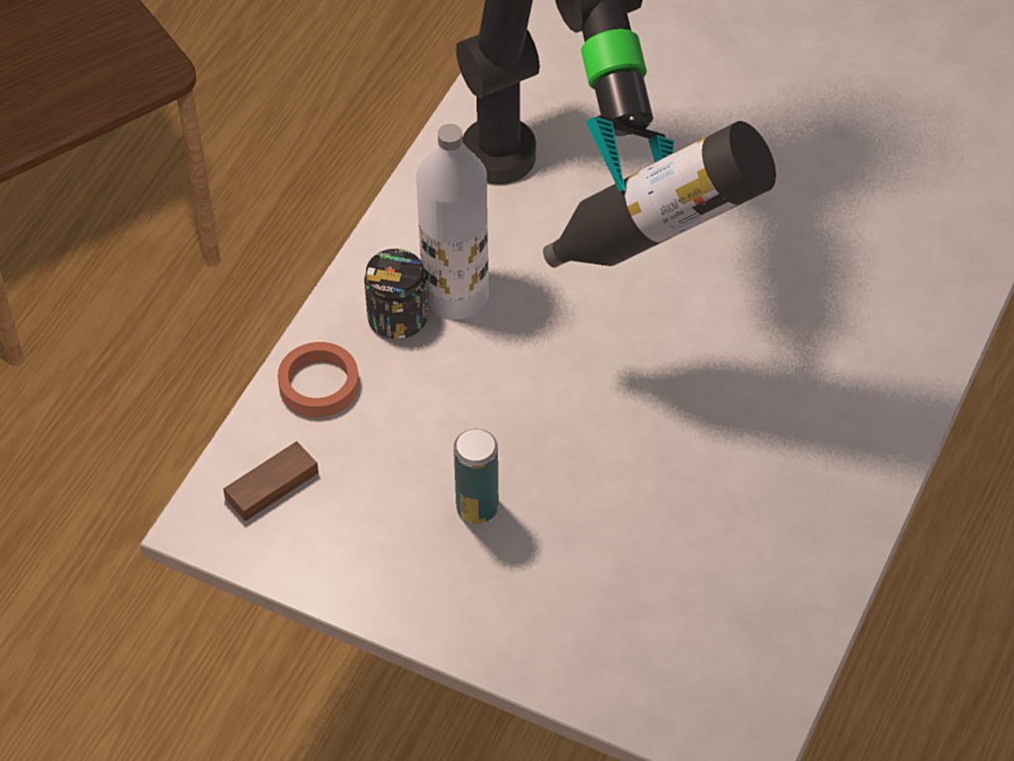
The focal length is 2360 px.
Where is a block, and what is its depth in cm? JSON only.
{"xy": [270, 481], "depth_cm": 290.4}
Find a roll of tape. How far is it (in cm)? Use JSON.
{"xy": [320, 403], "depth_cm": 297.2}
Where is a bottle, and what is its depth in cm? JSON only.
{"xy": [454, 227], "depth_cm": 293.2}
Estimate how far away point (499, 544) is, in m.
2.874
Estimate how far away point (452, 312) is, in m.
3.070
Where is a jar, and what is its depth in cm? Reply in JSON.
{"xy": [396, 293], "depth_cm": 298.6}
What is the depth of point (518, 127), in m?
3.182
